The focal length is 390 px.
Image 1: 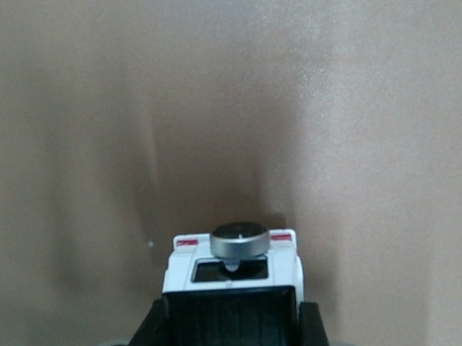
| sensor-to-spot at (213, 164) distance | 166 millimetres |
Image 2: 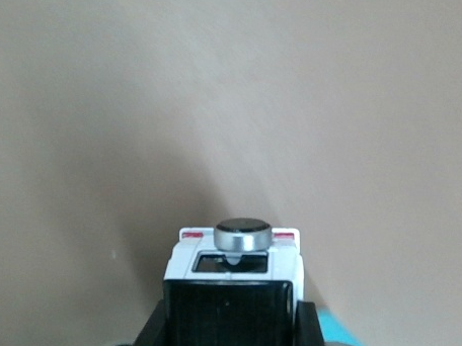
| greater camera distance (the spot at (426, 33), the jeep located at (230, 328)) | the spot at (426, 33) |
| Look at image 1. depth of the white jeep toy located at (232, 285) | 135 millimetres |
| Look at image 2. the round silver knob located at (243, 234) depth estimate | 150 millimetres |
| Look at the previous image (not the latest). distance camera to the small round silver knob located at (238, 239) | 144 millimetres |
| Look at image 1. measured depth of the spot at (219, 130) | 163 millimetres |
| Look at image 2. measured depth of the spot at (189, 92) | 297 millimetres |
